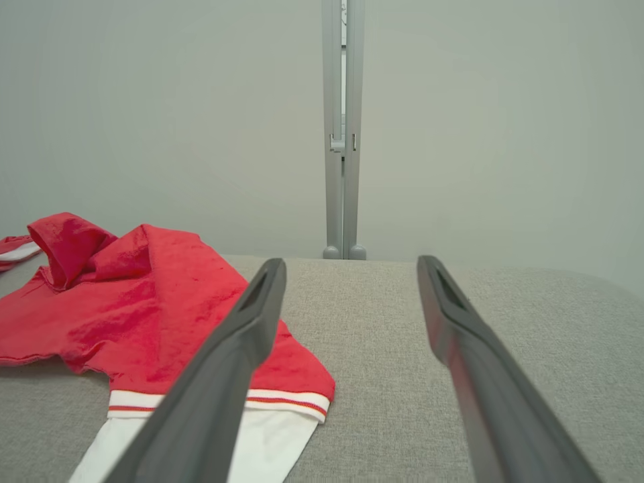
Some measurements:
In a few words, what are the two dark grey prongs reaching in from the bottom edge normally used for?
Gripping and holding objects
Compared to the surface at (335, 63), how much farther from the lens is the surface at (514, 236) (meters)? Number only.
0.112
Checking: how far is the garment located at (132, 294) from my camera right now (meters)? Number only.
0.342
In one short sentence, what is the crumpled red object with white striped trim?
It is a piece of clothing.
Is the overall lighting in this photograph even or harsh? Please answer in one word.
Even
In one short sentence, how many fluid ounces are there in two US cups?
There are 16 US fluid ounces in two US cups.
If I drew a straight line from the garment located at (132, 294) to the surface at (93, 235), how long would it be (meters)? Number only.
0.092
